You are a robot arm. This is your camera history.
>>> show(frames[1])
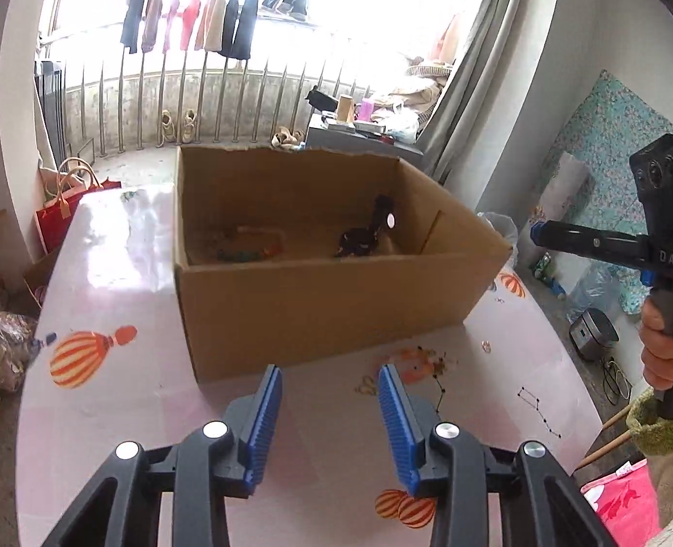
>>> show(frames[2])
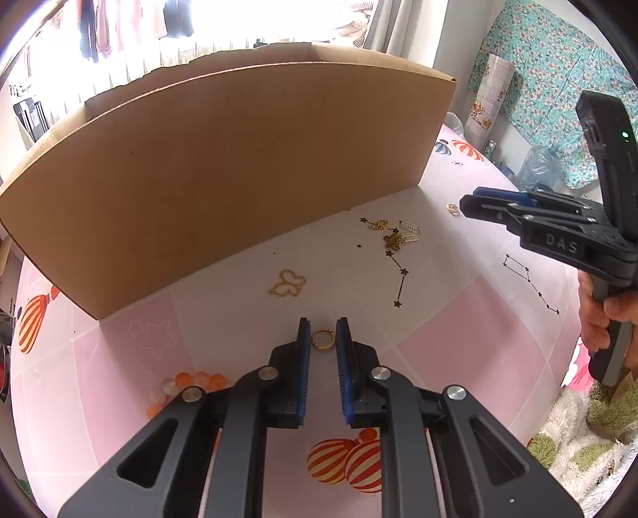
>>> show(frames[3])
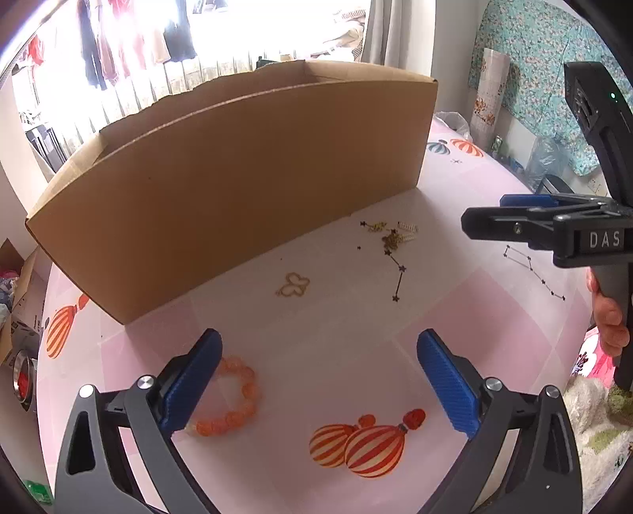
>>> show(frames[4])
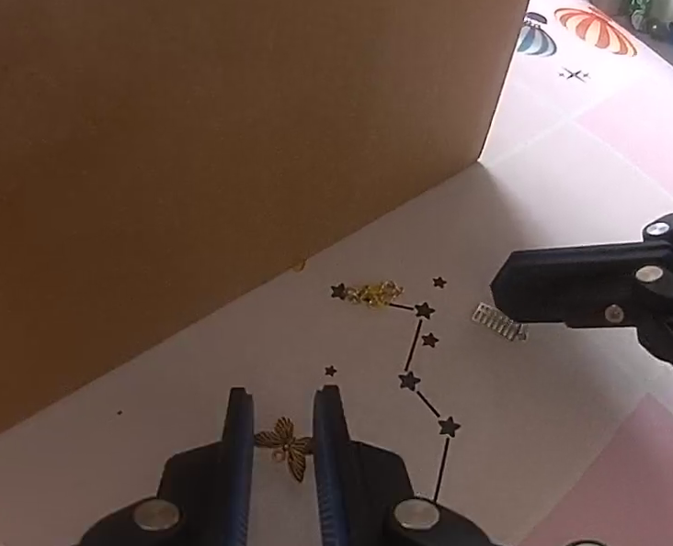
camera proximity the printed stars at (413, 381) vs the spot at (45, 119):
spot at (45, 119)
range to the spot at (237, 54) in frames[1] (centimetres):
122.9
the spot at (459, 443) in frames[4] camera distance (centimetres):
13.7
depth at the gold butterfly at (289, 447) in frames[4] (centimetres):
13.2
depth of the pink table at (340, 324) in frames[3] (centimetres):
13.7
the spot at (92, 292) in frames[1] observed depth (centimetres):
22.8
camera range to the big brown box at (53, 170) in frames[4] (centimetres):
8.3
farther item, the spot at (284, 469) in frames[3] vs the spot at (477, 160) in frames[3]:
spot at (477, 160) in frames[3]
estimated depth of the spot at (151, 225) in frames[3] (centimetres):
10.5
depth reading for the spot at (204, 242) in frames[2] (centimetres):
12.6
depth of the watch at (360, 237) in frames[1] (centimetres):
38.7
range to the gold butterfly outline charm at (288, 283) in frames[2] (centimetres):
14.0
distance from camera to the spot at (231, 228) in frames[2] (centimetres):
13.0
